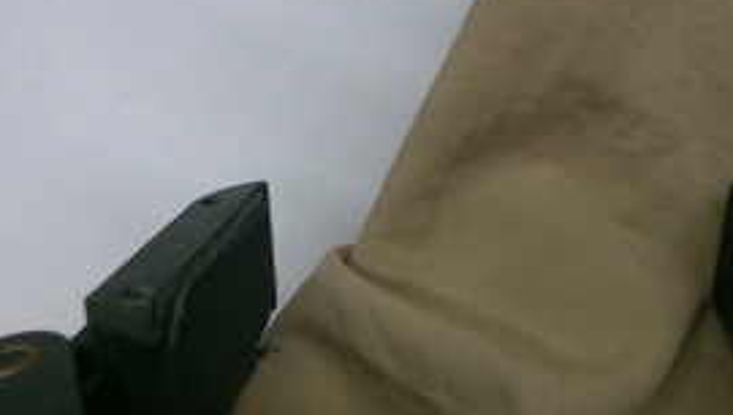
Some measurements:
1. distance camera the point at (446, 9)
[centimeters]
13.7 cm
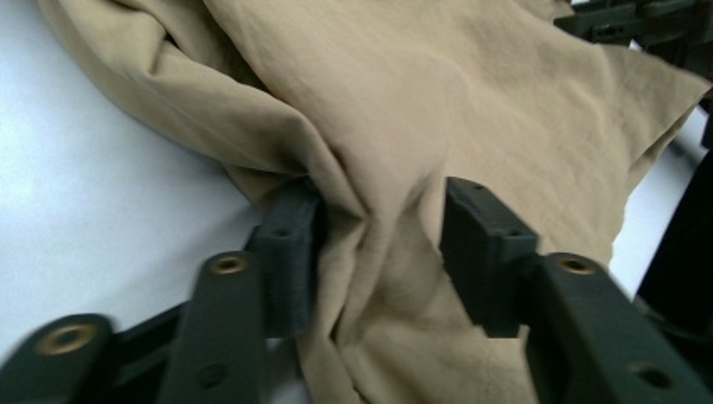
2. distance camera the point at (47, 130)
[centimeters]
10.0 cm
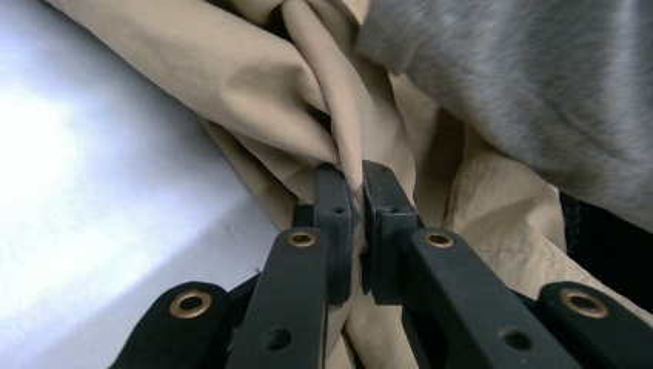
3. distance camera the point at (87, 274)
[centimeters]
12.1 cm
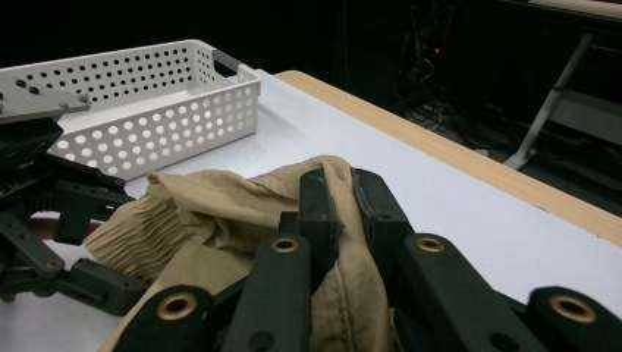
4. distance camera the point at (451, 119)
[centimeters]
186.2 cm
